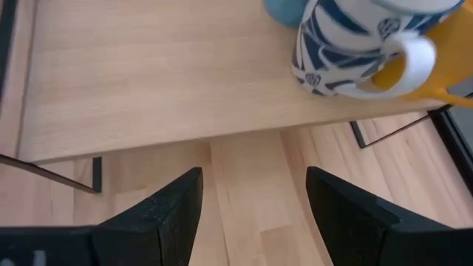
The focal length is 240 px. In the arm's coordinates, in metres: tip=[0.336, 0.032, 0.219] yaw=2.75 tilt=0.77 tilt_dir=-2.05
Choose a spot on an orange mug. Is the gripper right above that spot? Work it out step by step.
Orange mug: at (451, 35)
Going straight down, the gripper lands at: (227, 215)
Gap right in the picture ≈ 0.142 m
Gap up in the picture ≈ 0.104 m
Picture right, in the arm's axes = (cos(yaw), sin(yaw)) = (cos(2.75), sin(2.75)) = (-0.924, 0.382)
Picture up, in the arm's axes = (-sin(yaw), cos(yaw)) = (-0.382, -0.924)
Move = gap right * picture right + gap up * picture up = 0.142 * (-0.924, 0.382) + 0.104 * (-0.382, -0.924) = (-0.171, -0.042) m
Goal = tip + move = (0.336, 0.032) + (-0.171, -0.042) = (0.165, -0.010) m
Distance to move = sqrt((-0.171)^2 + (-0.042)^2) = 0.176 m
Lined up (within 0.02 m)? 0.176 >= 0.02, so no
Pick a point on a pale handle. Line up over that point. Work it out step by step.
Pale handle: at (406, 41)
Going straight down, the gripper lands at: (227, 215)
Gap right in the picture ≈ 0.089 m
Gap up in the picture ≈ 0.078 m
Picture right, in the arm's axes = (cos(yaw), sin(yaw)) = (cos(2.75), sin(2.75)) = (-0.924, 0.382)
Picture up, in the arm's axes = (-sin(yaw), cos(yaw)) = (-0.382, -0.924)
Move = gap right * picture right + gap up * picture up = 0.089 * (-0.924, 0.382) + 0.078 * (-0.382, -0.924) = (-0.112, -0.038) m
Goal = tip + move = (0.336, 0.032) + (-0.112, -0.038) = (0.224, -0.006) m
Distance to move = sqrt((-0.112)^2 + (-0.038)^2) = 0.118 m
Already lined up (within 0.02 m)? 0.118 >= 0.02, so no
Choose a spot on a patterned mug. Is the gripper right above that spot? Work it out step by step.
Patterned mug: at (355, 32)
Going straight down, the gripper lands at: (227, 215)
Gap right in the picture ≈ 0.066 m
Gap up in the picture ≈ 0.092 m
Picture right, in the arm's axes = (cos(yaw), sin(yaw)) = (cos(2.75), sin(2.75)) = (-0.924, 0.382)
Picture up, in the arm's axes = (-sin(yaw), cos(yaw)) = (-0.382, -0.924)
Move = gap right * picture right + gap up * picture up = 0.066 * (-0.924, 0.382) + 0.092 * (-0.382, -0.924) = (-0.096, -0.060) m
Goal = tip + move = (0.336, 0.032) + (-0.096, -0.060) = (0.240, -0.028) m
Distance to move = sqrt((-0.096)^2 + (-0.060)^2) = 0.113 m
Lined up (within 0.02 m)? 0.113 >= 0.02, so no
